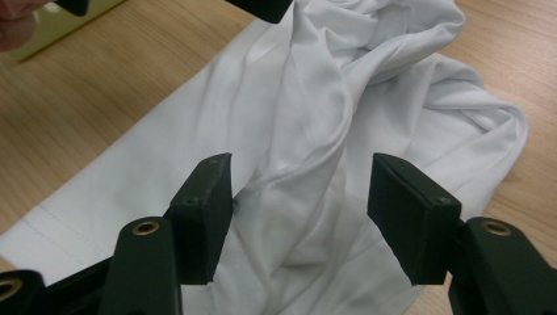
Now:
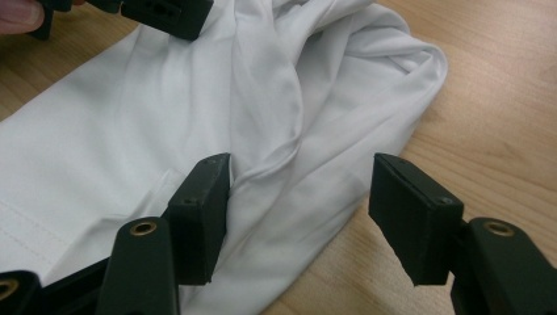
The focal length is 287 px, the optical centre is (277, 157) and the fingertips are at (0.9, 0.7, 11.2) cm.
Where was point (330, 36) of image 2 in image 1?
[409, 86]
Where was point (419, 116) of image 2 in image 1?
[500, 181]
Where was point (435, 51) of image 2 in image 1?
[514, 111]
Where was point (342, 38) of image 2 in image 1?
[421, 90]
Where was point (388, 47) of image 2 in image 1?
[462, 102]
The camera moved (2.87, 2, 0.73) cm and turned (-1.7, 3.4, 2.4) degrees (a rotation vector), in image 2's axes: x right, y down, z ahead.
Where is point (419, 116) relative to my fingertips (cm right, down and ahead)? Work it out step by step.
Same point in image 1: (500, 181)
Lens distortion: small
Without the rotation = (500, 181) rotated by (1.7, -3.4, -2.4) degrees = (474, 163)
Disparity in x = 474 - 419 = 55 px
Pixels from centre = 474 - 277 = 197 px
Depth = (focal length × move right - pixels from centre × move ahead) / disparity = (287 × 2.87 - 197 × 0.73) / 55 = (823.69 - 143.81) / 55 = 679.88 / 55 = 12.4 cm
Right of the camera = (x - centre x) × depth / focal length = (419 - 277) × 12.4 / 287 = 6.1 cm
Down from the camera = (y - centre y) × depth / focal length = (116 - 157) × 12.4 / 287 = -1.8 cm
Offset = (right, down, depth) - fingertips = (6.1, -1.8, 12.4) - (0.9, 0.7, 11.2) = (5.2, -2.5, 1.2) cm
Between the fingers? no
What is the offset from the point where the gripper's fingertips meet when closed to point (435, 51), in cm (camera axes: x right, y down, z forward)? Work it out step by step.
Same point in image 1: (514, 111)
Lens distortion: small
Without the rotation = (514, 111) rotated by (1.7, -3.4, -2.4) degrees = (486, 95)
Disparity in x = 486 - 435 = 51 px
Pixels from centre = 486 - 277 = 209 px
Depth = (focal length × move right - pixels from centre × move ahead) / disparity = (287 × 2.87 - 209 × 0.73) / 51 = (823.69 - 152.57) / 51 = 671.12 / 51 = 13.2 cm
Right of the camera = (x - centre x) × depth / focal length = (435 - 277) × 13.2 / 287 = 7.3 cm
Down from the camera = (y - centre y) × depth / focal length = (51 - 157) × 13.2 / 287 = -4.9 cm
Offset = (right, down, depth) - fingertips = (7.3, -4.9, 13.2) - (0.9, 0.7, 11.2) = (6.4, -5.6, 2.0) cm
Between the fingers? no
